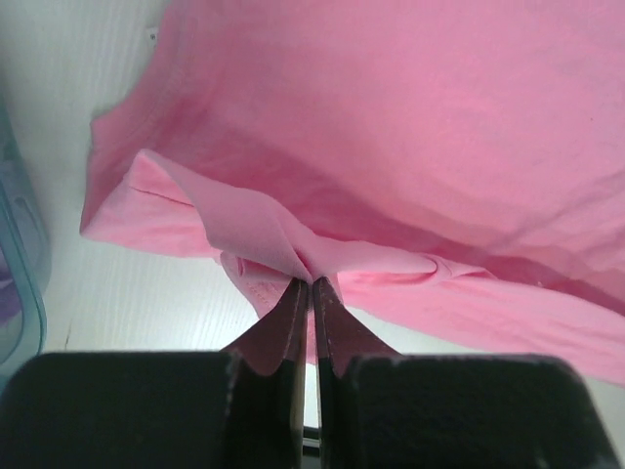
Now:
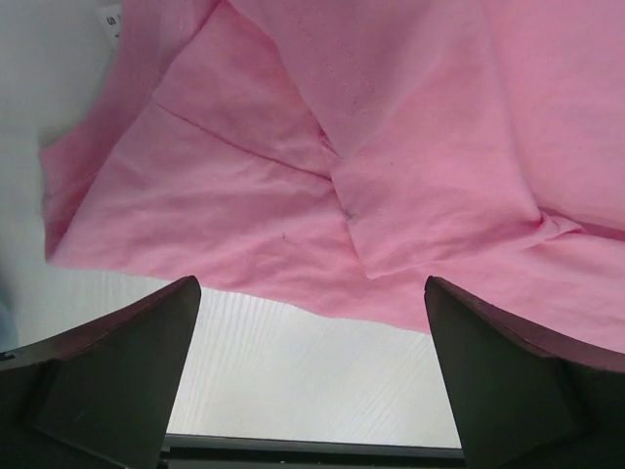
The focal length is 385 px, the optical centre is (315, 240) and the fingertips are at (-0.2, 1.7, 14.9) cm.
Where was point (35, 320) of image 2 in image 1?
[61, 267]
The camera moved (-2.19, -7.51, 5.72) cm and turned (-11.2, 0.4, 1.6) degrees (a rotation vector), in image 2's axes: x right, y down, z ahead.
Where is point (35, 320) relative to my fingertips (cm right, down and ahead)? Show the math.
In image 1: (61, 267)
Lens distortion: small
Without the rotation = (61, 267) rotated by (11.2, -0.4, -1.6) degrees = (56, 199)
Disparity in y = 199 - 320 = -121 px
Pixels from centre = 199 - 240 = -41 px
Depth = (focal length · move down - pixels from centre · move ahead) / disparity = (385 · (-7.51) - (-41) · 5.72) / (-121) = (-2891.35 - (-234.52)) / (-121) = -2656.83 / (-121) = 22.0 cm
Right of the camera ≈ -16.2 cm
Down from the camera ≈ 4.7 cm
Offset = (right, down, depth) - fingertips = (-16.2, 4.7, 22.0) - (-0.2, 1.7, 14.9) = (-16.0, 3.0, 7.1) cm
Between the fingers? no
